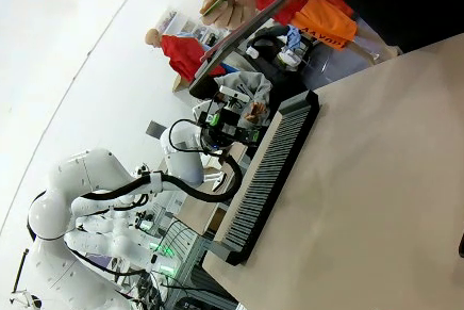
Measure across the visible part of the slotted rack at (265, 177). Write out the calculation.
Actual span ≈ 48.1 cm
Edges: (224, 261), (307, 91)
Span in pixels = √((307 − 224)² + (261 − 91)²) = 189 px
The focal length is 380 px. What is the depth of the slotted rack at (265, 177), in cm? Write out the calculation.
Depth = focal length × actual span / span in pixels = 380 × 48.1 / 189 = 96.7 cm
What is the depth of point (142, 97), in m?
5.013
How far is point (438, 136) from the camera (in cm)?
49.6
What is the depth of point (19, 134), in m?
4.470
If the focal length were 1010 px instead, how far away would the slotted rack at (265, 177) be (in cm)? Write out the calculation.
Depth = focal length × actual span / span in pixels = 1010 × 48.1 / 189 = 257.0 cm
